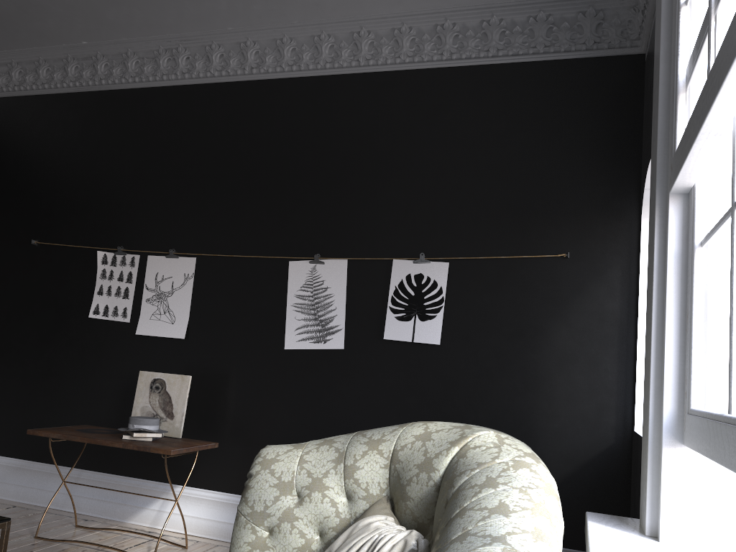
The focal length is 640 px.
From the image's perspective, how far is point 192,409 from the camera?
15.9ft

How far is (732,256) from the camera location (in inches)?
54.0

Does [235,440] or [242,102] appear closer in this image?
[235,440]

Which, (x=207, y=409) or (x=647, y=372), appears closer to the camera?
(x=647, y=372)

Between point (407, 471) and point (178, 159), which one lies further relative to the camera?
point (178, 159)

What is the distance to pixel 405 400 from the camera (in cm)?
436

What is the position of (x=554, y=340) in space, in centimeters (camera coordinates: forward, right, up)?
(411, 120, -33)

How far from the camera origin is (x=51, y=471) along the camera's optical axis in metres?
5.14

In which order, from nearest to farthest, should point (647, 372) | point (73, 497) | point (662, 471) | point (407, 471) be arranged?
point (662, 471) < point (647, 372) < point (407, 471) < point (73, 497)

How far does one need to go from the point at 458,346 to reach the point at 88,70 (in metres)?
4.03

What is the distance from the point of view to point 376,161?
15.3 ft

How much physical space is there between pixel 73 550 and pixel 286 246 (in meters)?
2.48

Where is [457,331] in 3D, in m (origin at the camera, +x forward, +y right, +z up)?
(4.31, 0.61, -0.29)

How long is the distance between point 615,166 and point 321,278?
2.15m

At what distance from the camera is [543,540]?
150 centimetres

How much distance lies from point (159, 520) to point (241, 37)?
3.79 metres

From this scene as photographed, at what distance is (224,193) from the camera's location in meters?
5.04

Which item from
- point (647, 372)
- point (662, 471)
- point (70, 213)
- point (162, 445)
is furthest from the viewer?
point (70, 213)

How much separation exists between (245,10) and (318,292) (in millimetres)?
2209

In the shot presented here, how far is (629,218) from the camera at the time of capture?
4.08 metres

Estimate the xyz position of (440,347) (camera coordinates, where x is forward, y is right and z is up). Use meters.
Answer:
(4.33, 0.50, -0.40)

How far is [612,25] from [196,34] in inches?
126

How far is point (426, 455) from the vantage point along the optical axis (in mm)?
2295
